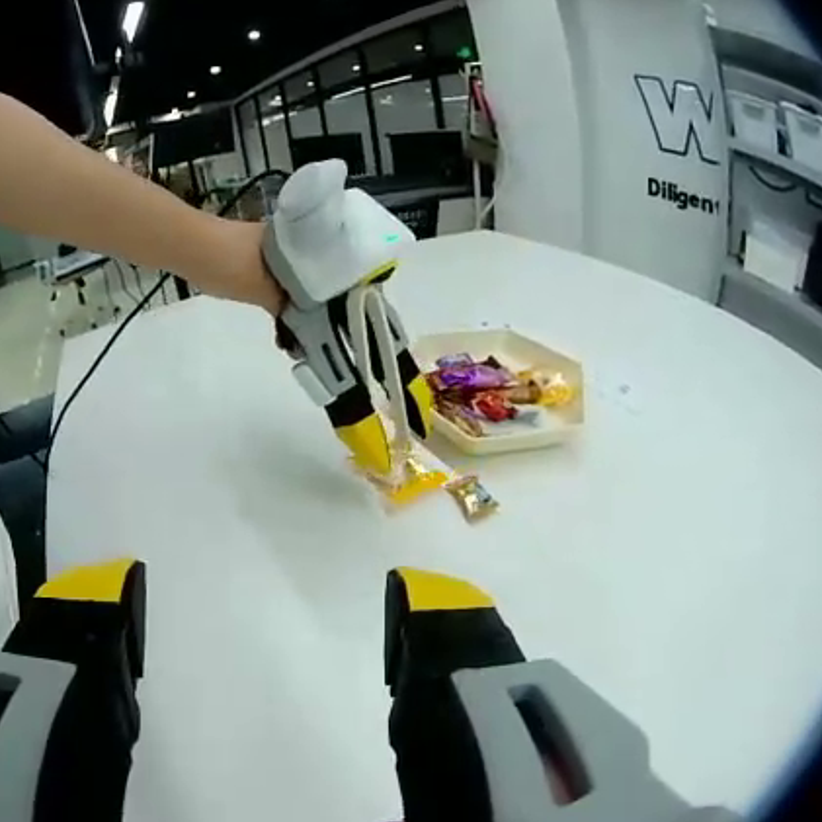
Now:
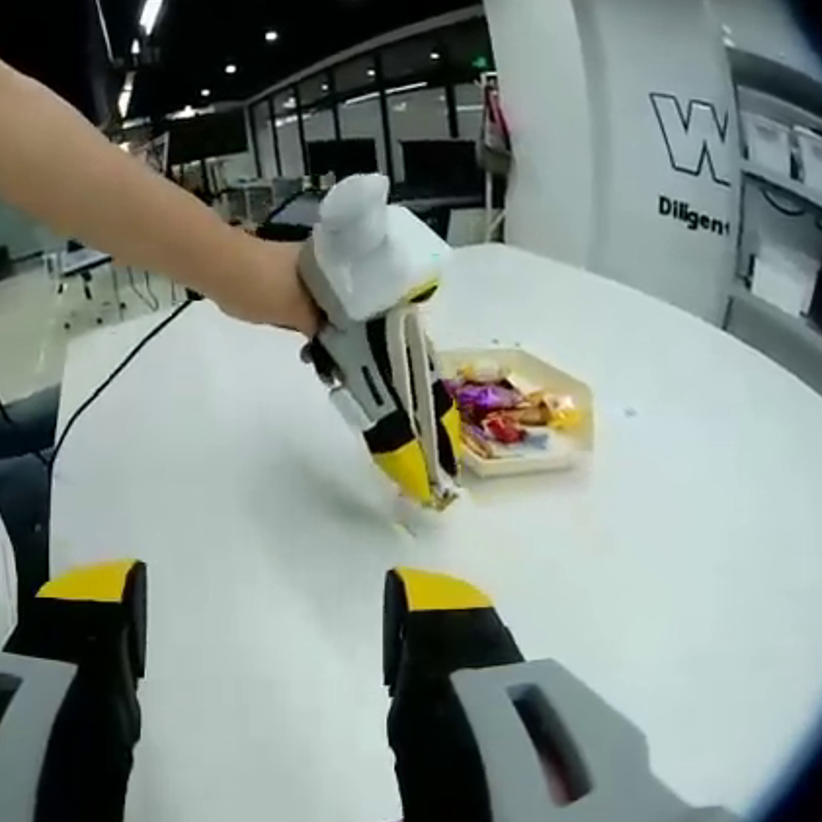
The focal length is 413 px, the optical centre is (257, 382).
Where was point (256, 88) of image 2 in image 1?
[241, 88]
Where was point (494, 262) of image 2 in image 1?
[481, 248]
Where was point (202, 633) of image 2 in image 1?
[197, 619]
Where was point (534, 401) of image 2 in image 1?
[523, 379]
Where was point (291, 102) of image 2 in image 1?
[277, 100]
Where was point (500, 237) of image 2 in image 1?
[491, 224]
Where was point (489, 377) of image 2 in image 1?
[477, 358]
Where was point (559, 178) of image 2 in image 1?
[546, 164]
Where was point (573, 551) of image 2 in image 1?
[568, 526]
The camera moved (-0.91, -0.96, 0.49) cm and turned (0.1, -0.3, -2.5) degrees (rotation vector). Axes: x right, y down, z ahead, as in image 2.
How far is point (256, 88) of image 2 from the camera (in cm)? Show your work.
In image 1: (241, 88)
Lens distortion: too large to triangulate
Depth by eye ~ 465.3 cm
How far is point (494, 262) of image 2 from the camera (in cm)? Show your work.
In image 1: (481, 248)
Lens distortion: too large to triangulate
Depth by eye ~ 86.9 cm
